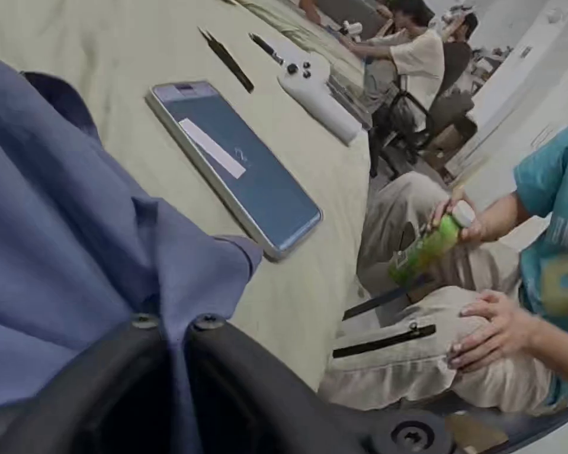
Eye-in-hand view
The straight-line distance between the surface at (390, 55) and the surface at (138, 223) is 212.7 cm.
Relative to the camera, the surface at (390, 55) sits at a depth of 184.2 cm.
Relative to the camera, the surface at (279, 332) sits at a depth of 18.4 cm.
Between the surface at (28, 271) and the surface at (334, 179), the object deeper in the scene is the surface at (334, 179).
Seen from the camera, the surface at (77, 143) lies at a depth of 9.9 cm.
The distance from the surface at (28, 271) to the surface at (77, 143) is 4.9 cm.
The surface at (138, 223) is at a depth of 11.1 cm.
